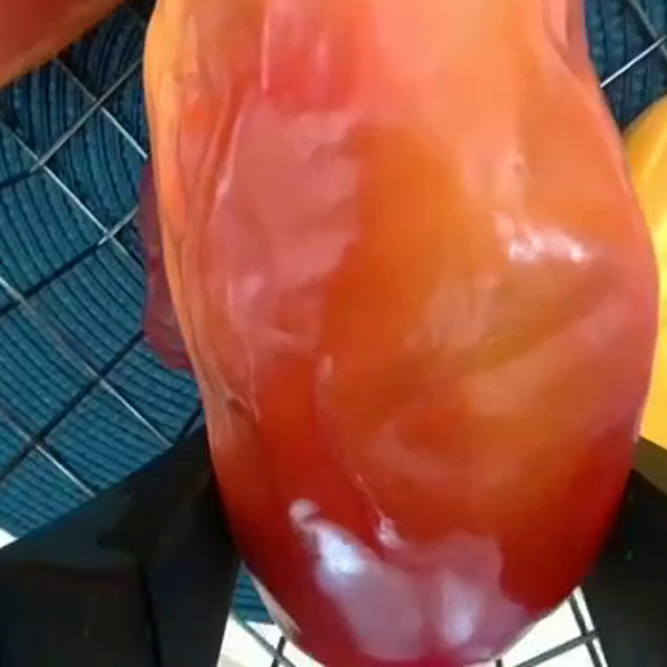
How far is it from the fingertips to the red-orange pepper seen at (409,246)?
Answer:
5.7 centimetres
